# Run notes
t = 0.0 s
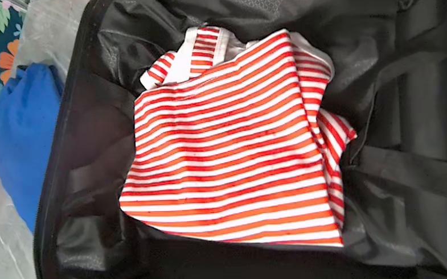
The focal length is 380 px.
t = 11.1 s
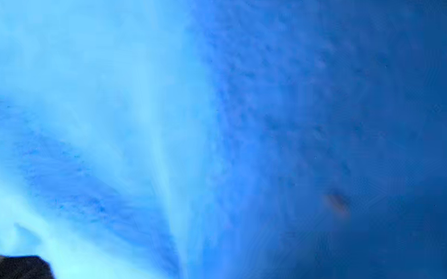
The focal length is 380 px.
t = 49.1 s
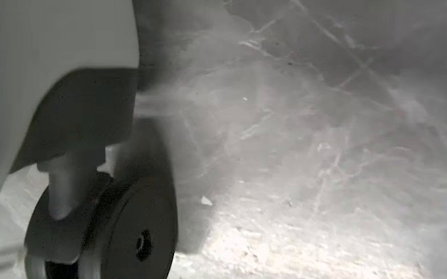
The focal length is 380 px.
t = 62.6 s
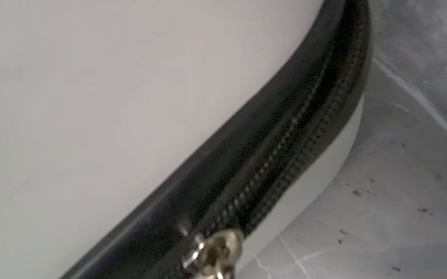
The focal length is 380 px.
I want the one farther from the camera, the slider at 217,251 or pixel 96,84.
slider at 217,251
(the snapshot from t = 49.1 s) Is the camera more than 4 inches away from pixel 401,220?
yes
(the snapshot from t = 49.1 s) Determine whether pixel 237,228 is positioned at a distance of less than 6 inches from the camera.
no
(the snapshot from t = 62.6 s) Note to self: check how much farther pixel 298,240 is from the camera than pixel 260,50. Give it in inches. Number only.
4.9
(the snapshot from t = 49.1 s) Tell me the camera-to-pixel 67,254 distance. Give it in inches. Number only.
6.0
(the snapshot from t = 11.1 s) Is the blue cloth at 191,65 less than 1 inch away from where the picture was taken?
no
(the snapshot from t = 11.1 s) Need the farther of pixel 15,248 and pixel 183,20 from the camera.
pixel 15,248
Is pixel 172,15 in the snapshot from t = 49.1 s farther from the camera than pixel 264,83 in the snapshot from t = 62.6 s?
yes
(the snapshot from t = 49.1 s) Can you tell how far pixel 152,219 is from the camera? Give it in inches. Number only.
7.0
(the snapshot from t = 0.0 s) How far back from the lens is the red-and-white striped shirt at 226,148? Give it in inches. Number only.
13.8
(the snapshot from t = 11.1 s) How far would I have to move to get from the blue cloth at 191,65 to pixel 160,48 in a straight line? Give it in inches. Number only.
0.3
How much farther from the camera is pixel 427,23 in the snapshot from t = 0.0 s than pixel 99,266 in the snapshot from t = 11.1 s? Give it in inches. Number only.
5.6
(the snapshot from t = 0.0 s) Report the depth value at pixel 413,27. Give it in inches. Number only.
11.2
